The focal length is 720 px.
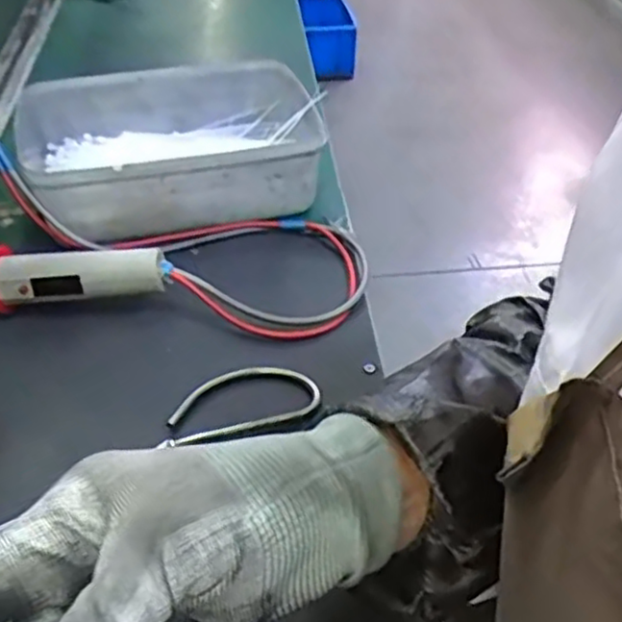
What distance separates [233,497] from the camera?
0.726 ft

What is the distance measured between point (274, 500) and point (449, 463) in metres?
0.08

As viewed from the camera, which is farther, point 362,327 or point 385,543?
point 362,327

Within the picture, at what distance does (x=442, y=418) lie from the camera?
0.885 ft

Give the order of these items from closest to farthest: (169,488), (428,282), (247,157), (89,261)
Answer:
(169,488) → (89,261) → (247,157) → (428,282)

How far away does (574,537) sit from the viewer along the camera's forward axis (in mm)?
190

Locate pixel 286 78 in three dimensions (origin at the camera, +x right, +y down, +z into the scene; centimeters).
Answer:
(-2.0, -19.8, 61.8)

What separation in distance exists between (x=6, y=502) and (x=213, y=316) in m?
0.16

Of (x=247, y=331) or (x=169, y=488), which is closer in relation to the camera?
(x=169, y=488)

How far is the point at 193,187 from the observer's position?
1.721ft

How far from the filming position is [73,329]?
47.2 centimetres

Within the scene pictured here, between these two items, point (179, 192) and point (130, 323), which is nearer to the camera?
point (130, 323)

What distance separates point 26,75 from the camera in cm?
79.4

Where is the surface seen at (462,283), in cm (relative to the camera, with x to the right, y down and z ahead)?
(34.8, -6.4, 164.1)

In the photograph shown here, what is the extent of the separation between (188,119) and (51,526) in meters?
0.48

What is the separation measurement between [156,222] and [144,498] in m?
0.34

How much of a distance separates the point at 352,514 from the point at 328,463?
0.78 inches

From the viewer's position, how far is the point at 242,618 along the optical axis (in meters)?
0.23

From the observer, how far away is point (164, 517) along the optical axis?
0.21 m

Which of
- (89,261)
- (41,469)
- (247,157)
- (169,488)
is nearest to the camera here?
(169,488)

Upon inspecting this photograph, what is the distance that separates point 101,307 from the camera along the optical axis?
47.0cm

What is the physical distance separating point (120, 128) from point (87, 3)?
0.37 meters

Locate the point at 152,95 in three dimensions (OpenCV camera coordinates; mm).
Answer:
(-139, -189, 637)
